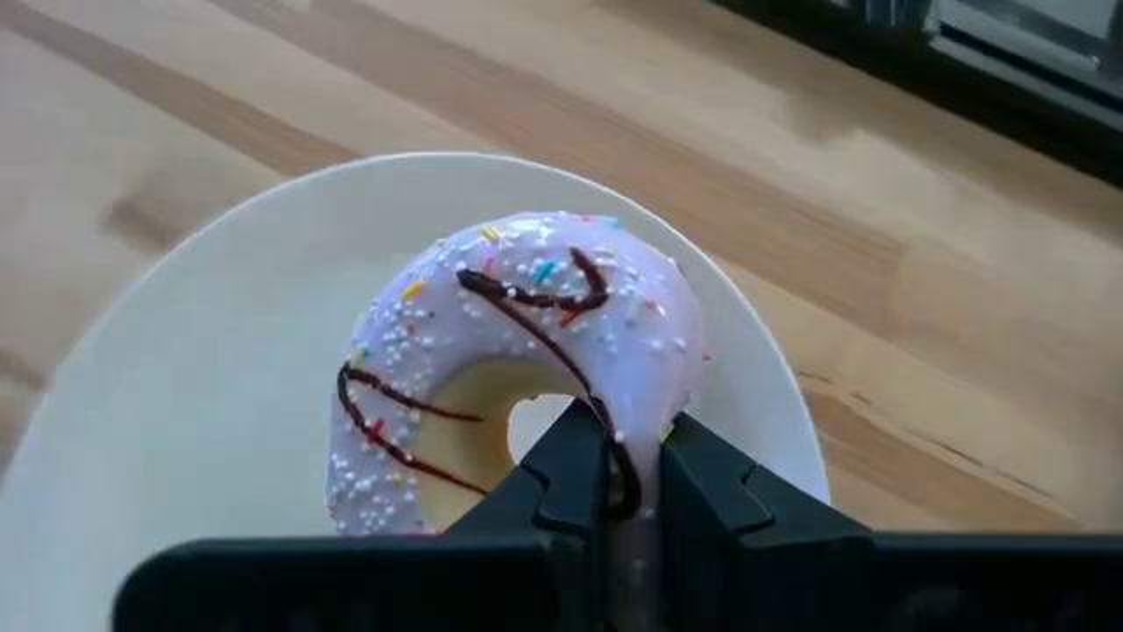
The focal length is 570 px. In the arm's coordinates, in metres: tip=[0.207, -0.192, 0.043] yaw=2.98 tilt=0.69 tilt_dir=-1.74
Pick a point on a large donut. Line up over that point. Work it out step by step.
Large donut: at (525, 351)
Spot straight below the gripper: (623, 415)
Error right in the picture ≈ -0.017 m
Error up in the picture ≈ 0.007 m
Picture right, in the arm's axes = (cos(yaw), sin(yaw)) = (cos(2.98), sin(2.98)) = (-0.987, 0.161)
Picture up, in the arm's axes = (-sin(yaw), cos(yaw)) = (-0.161, -0.987)
Move = error right × picture right + error up × picture up = -0.017 × (-0.987, 0.161) + 0.007 × (-0.161, -0.987) = (0.016, -0.010) m
Goal = tip + move = (0.207, -0.192) + (0.016, -0.010) = (0.223, -0.202) m
Distance to move = √(0.016² + (-0.010)²) = 0.019 m
Lined up before the move (within 0.02 m)? 0.019 < 0.02, so yes
